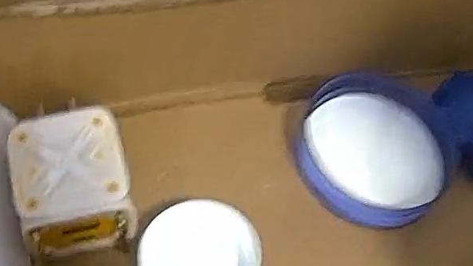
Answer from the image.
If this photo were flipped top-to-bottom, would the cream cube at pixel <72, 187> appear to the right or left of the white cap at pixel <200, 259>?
Left.
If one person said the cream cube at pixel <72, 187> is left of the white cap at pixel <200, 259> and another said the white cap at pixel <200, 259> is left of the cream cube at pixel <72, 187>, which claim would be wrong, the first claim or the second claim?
The second claim.
